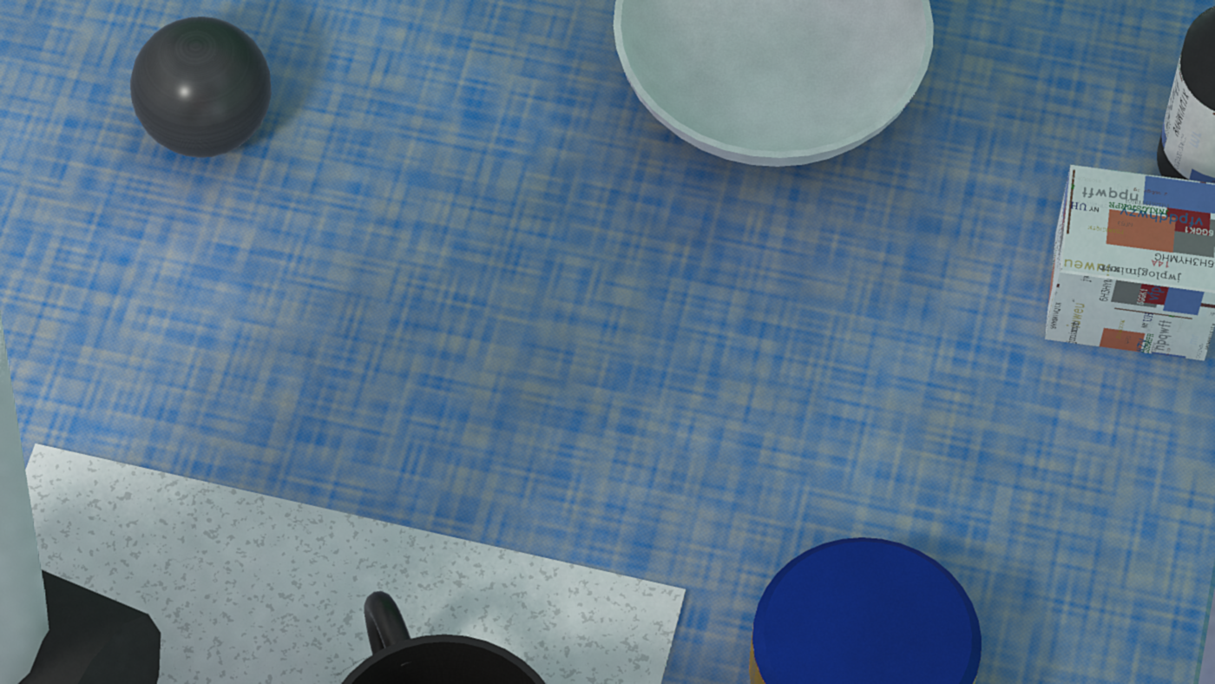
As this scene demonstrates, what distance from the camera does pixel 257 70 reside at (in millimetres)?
1517

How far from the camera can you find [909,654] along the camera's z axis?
1396 millimetres

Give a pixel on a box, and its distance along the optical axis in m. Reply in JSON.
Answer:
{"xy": [1134, 264], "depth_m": 1.467}

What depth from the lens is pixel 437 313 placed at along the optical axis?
4.954 ft

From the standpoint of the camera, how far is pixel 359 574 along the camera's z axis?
4.744ft

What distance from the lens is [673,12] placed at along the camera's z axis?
62.05 inches

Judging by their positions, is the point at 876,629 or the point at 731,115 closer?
the point at 876,629

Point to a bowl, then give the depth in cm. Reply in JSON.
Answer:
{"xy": [774, 71], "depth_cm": 156.9}

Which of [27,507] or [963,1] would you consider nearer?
[27,507]

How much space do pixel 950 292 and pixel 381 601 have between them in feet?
0.960

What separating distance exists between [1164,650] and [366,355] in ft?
1.089

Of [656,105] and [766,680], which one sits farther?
[656,105]

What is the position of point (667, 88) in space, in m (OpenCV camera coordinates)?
(0.025, -0.104, 1.557)

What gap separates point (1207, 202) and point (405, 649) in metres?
0.375

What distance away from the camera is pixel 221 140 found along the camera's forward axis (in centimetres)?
151.6

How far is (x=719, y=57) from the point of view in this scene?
1572mm

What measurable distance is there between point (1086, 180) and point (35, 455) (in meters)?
0.424

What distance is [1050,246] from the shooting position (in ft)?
5.024

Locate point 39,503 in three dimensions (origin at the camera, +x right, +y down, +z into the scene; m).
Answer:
(-0.219, 0.062, 1.460)
